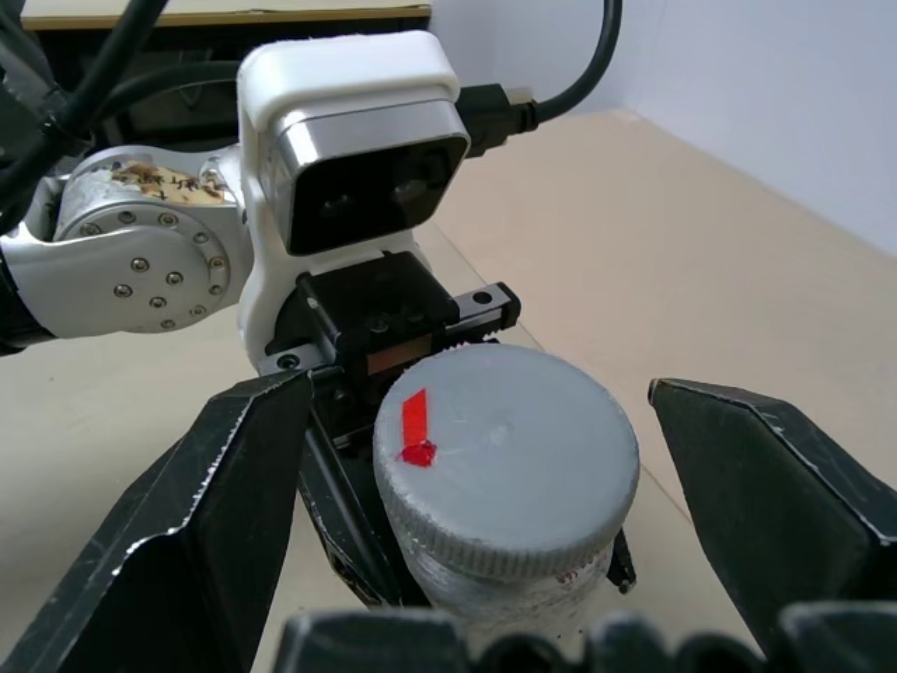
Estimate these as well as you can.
Q1. Provide the 3D position vector of the red strip in the camera's frame, axes x right, y down, z forward, in mm.
A1. (-4, 20, 97)

Q2. xyz of the grey ribbed lid relative to the camera, in mm, axes x right, y down, z forward.
A2. (14, 26, 92)

